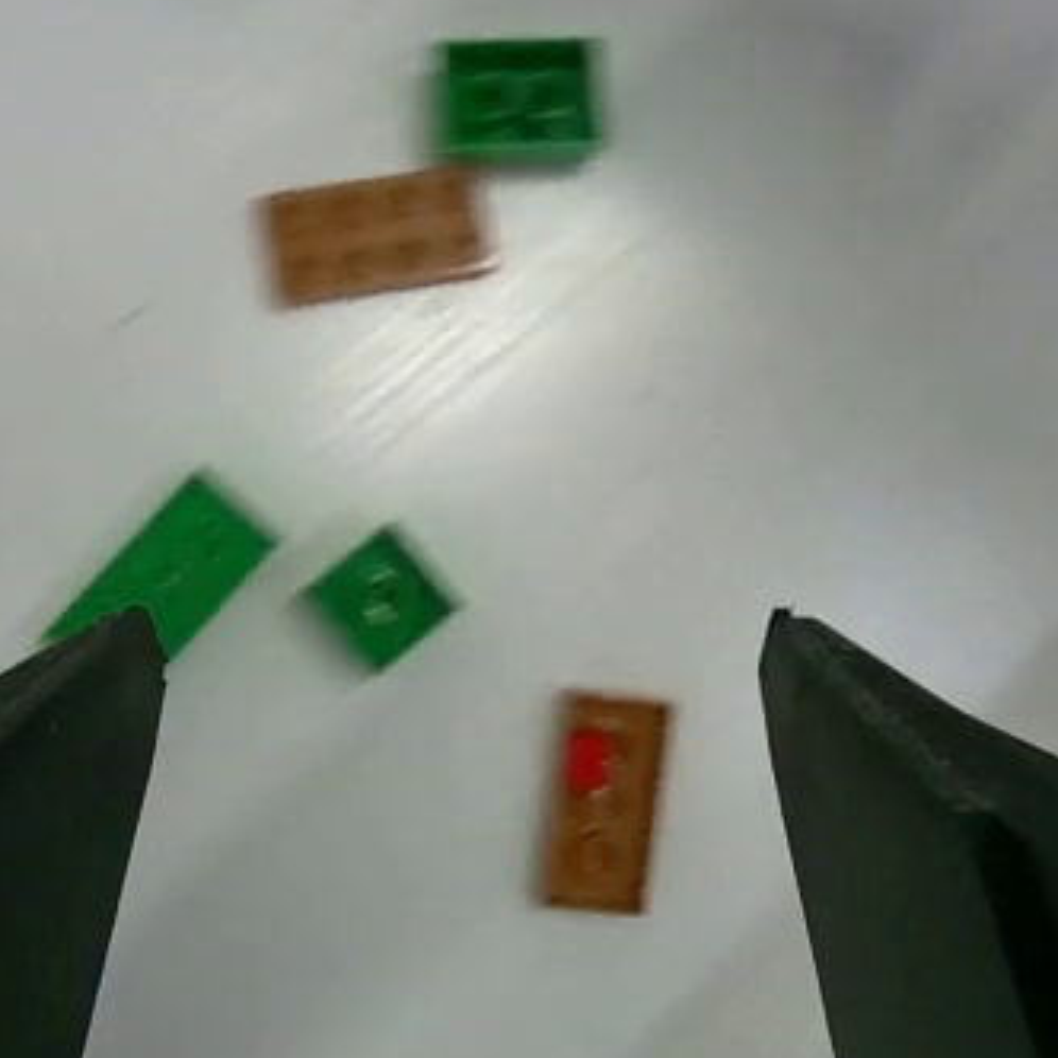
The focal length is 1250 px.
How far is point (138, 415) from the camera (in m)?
0.355
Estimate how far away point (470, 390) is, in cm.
37.0
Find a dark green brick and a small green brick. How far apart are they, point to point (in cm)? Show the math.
Dark green brick: at (517, 100), depth ≈ 35.4 cm
Small green brick: at (199, 546), depth ≈ 35.0 cm
Difference in the image plane ≈ 15.5 cm
Depth difference = 35.4 − 35.0 = 0.4 cm
Total distance = √(difference in the image plane² + depth difference²) = √(15.5² + 0.4²) = 15.5 cm
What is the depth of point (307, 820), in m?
0.361
